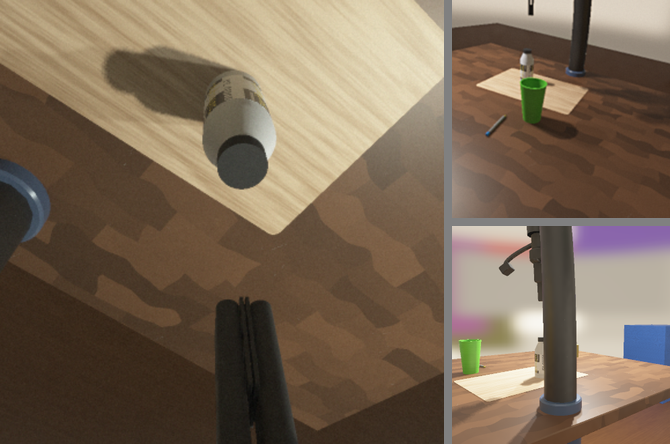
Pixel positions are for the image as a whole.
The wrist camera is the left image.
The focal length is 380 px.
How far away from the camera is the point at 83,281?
449 mm

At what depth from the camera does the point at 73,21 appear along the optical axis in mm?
290

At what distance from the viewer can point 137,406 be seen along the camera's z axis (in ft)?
7.182

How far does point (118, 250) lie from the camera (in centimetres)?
42.2

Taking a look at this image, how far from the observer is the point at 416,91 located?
327 millimetres

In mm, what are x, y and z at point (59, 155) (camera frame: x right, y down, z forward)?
(-154, -63, 355)

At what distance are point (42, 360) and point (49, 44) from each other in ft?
6.620

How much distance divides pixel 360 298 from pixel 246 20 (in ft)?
1.119

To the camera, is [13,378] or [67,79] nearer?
[67,79]

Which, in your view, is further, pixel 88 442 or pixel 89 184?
pixel 88 442

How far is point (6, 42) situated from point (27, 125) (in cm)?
6.9

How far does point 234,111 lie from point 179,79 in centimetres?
10.2

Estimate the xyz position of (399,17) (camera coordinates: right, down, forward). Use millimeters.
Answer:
(135, -155, 295)

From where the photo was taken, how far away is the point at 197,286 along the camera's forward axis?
0.455 meters

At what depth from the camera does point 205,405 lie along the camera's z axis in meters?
2.186

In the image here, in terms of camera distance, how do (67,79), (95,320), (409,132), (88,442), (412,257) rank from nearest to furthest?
(67,79) < (409,132) < (412,257) < (95,320) < (88,442)

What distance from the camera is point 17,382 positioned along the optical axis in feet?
6.701
